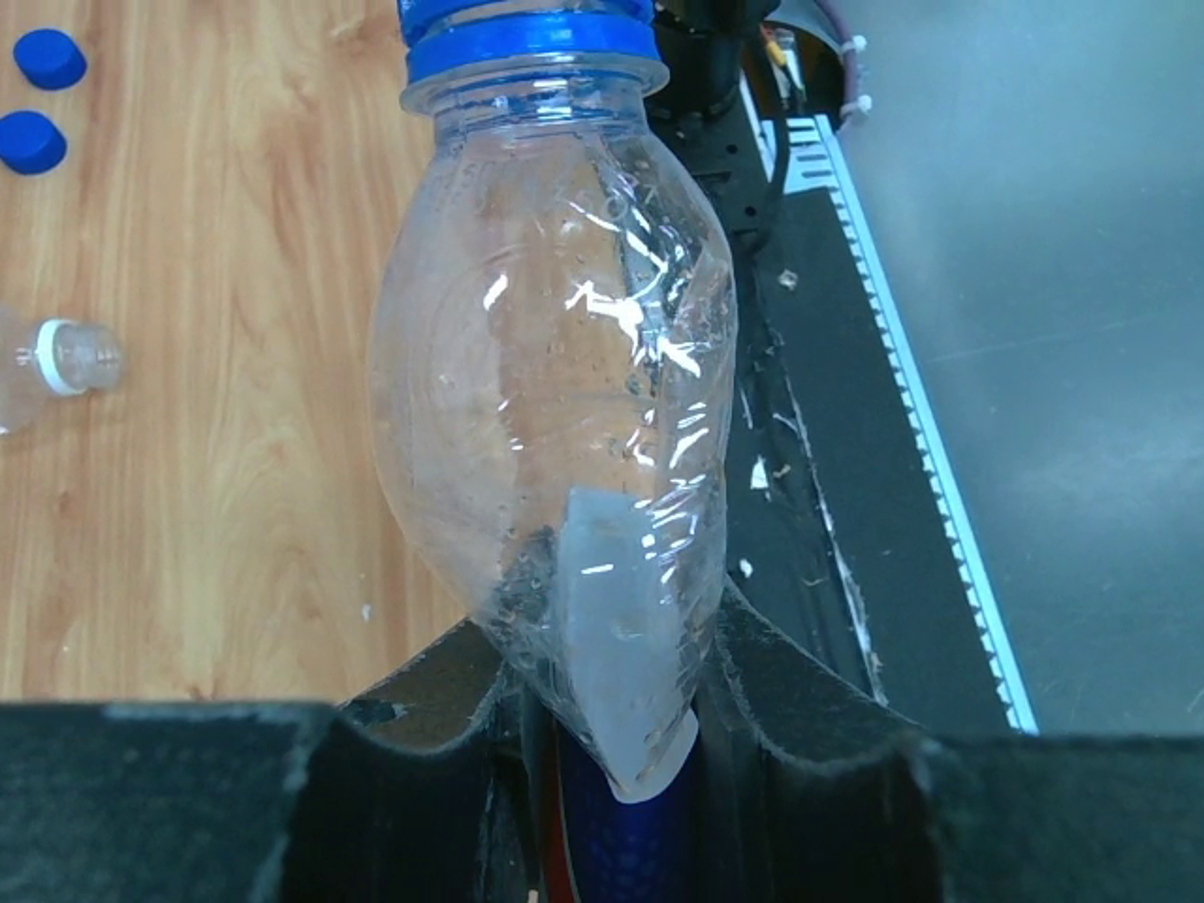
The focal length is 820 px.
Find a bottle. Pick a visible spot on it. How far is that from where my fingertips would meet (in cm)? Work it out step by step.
Where the fingertips would meet: at (620, 554), depth ≈ 14.9 cm
Bottle: at (555, 311), depth ≈ 8.4 cm
Forward = object depth - fingertip depth = 8.4 - 14.9 = -6.5 cm
Right of the fingertips ≈ -0.6 cm
Down from the fingertips ≈ -3.3 cm
Total distance = √(forward² + right² + down²) = √((-6.5)² + (-0.6)² + (-3.3)²) = 7.3 cm
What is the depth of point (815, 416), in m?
0.386
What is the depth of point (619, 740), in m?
0.080
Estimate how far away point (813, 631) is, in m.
0.355
